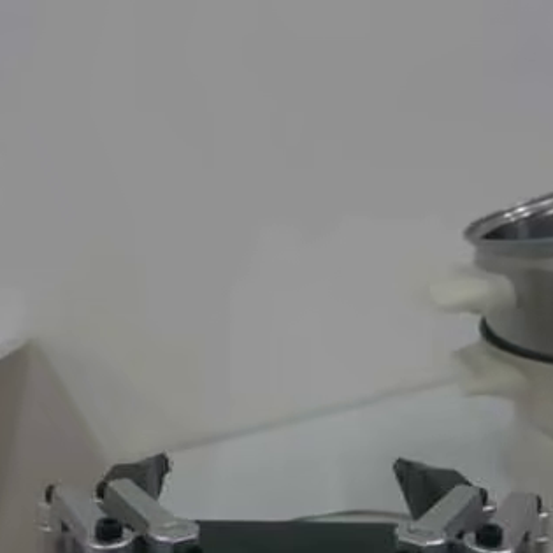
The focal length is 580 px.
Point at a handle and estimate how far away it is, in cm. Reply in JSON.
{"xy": [474, 290], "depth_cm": 37.9}
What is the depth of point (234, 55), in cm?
68.6
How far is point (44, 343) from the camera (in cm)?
77.0
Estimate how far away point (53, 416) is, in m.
0.788
